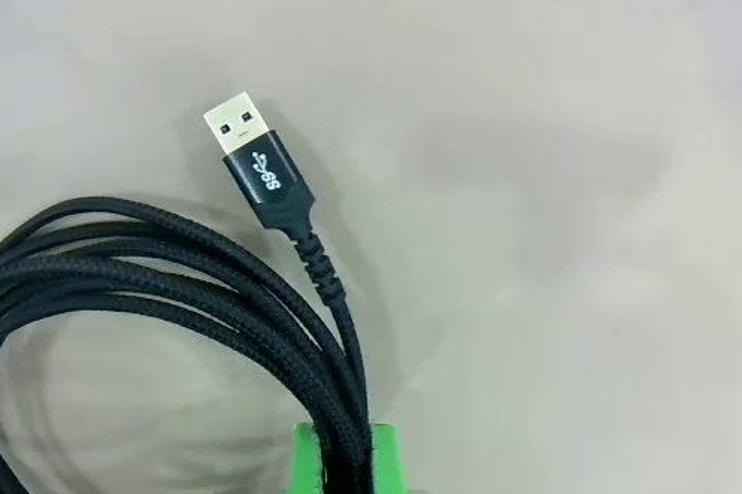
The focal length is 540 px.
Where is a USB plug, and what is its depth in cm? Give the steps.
Location: (269, 179)
Opposite edges: (237, 185), (288, 155)
Span in pixels = sqrt((288 - 237)^2 + (185 - 155)^2) = 59 px
Real span ≈ 1.4 cm
Distance = focal length * real span / span in pixels = 540 * 1.4 / 59 = 12.8 cm
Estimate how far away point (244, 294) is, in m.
0.135
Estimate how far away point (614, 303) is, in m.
0.169
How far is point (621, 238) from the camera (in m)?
0.160
